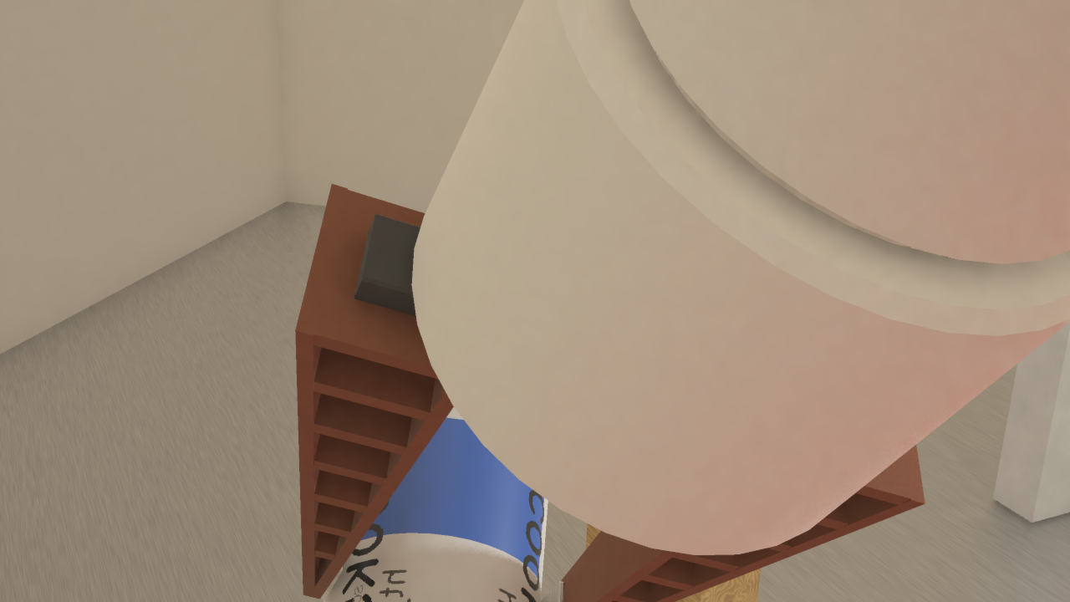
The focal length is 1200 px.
The spot at (597, 2) has a depth from the camera of 138 mm.
Measured from the camera, the spot at (398, 493) is 283 mm away.
For the spot at (123, 140) versus the spot at (503, 379), the deeper object is the spot at (123, 140).
Of the spot at (469, 482) and the spot at (140, 201), the one in front from the camera's view is the spot at (469, 482).
